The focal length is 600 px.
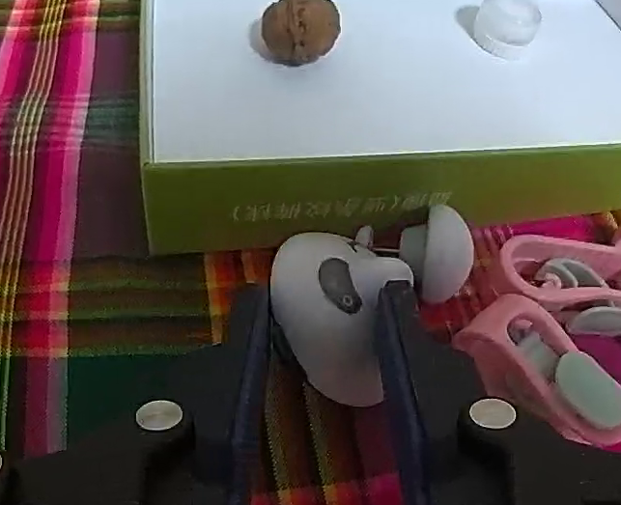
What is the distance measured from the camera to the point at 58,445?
12.5cm

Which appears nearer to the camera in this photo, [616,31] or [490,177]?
[490,177]

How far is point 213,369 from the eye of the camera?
9.6 cm

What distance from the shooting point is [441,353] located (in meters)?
0.097

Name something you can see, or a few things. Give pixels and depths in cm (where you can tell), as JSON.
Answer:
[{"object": "clear cap", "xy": [506, 20]}, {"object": "green tray", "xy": [419, 191], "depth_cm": 15.6}, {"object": "grey panda toy", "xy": [327, 326], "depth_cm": 11.9}, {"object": "walnut", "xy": [299, 28], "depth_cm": 19.2}]

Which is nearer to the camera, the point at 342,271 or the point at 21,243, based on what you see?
the point at 342,271

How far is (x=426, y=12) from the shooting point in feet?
0.798

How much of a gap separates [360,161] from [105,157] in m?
0.081

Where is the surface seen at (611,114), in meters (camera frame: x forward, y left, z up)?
(0.223, -0.128, 0.054)

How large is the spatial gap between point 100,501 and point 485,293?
124 mm

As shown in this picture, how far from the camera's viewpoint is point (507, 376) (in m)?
0.135

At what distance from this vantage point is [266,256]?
0.537 ft

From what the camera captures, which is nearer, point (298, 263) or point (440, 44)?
point (298, 263)

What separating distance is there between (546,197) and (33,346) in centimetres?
15.1

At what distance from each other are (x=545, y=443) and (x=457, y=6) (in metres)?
0.226

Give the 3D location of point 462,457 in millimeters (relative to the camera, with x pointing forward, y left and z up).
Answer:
(78, -21, -29)

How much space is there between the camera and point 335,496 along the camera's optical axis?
0.423ft

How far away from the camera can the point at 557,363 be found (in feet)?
0.433
